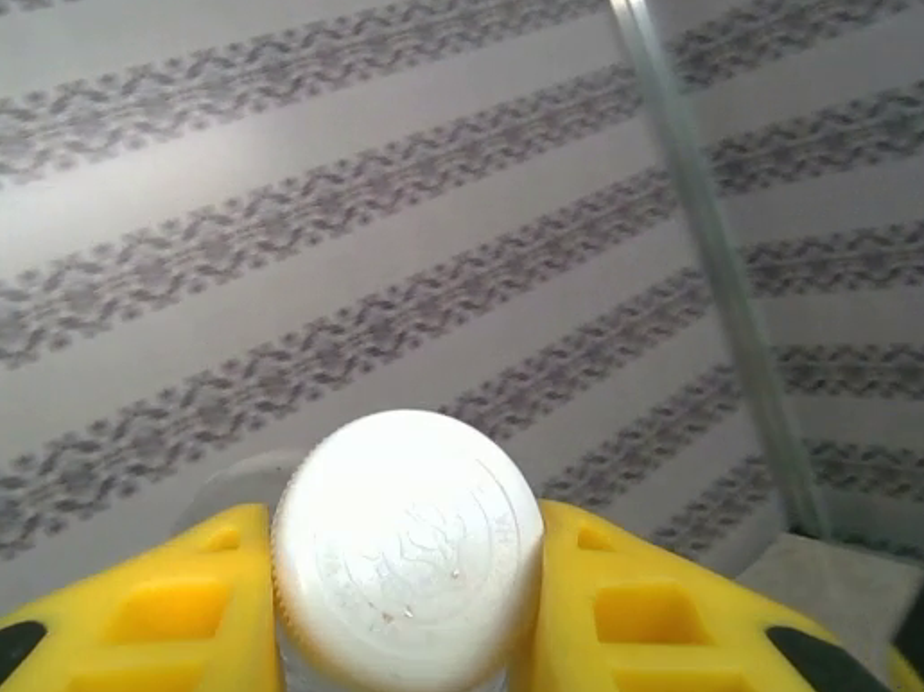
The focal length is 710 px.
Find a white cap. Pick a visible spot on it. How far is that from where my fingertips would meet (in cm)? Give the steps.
Where the fingertips would meet: at (403, 550), depth ≈ 9.4 cm
White cap: at (406, 524), depth ≈ 7.6 cm
Forward = object depth - fingertip depth = 7.6 - 9.4 = -1.8 cm
Right of the fingertips ≈ 0.0 cm
Down from the fingertips ≈ -0.9 cm
Distance = √(forward² + right² + down²) = √((-1.8)² + 0.0² + (-0.9)²) = 2.0 cm
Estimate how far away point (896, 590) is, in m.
0.747
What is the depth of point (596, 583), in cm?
7.1
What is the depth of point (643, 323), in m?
0.853
